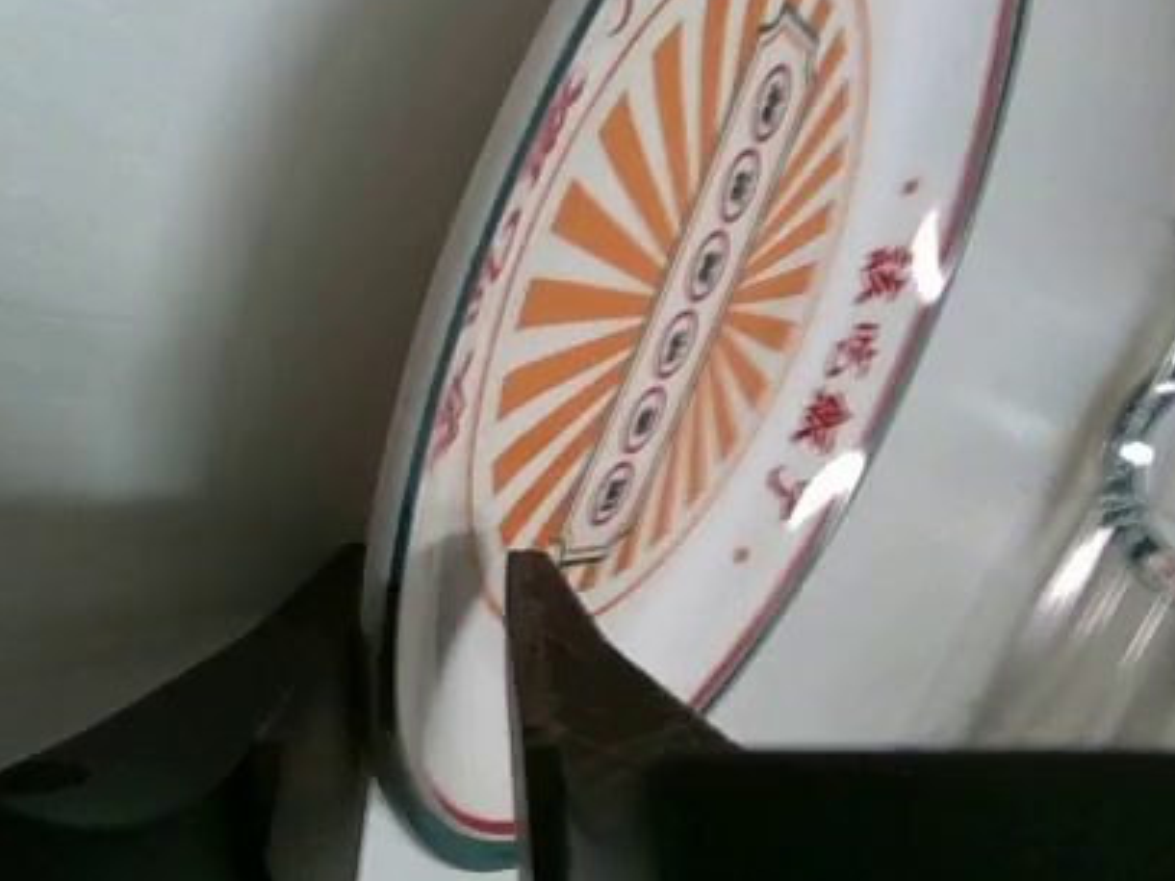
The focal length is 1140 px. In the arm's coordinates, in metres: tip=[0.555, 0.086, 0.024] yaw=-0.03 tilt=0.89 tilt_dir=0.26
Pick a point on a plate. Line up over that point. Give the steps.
Plate: at (705, 249)
Going straight down, the gripper lands at: (439, 569)
Offset right in the image ≈ 0.056 m
Offset up in the image ≈ 0.025 m
Image right, in the arm's axes = (cos(yaw), sin(yaw)) = (cos(-0.03), sin(-0.03)) = (1.000, -0.030)
Image up, in the arm's axes = (-sin(yaw), cos(yaw)) = (0.030, 1.000)
Move = offset right * image right + offset up * image up = 0.056 * (1.000, -0.030) + 0.025 * (0.030, 1.000) = (0.057, 0.023) m
New position = tip + move = (0.555, 0.086) + (0.057, 0.023) = (0.612, 0.109) m
Distance to move = sqrt(0.057^2 + 0.023^2) = 0.061 m
Lined up before the move (within 0.02 m)? 0.061 >= 0.02, so no
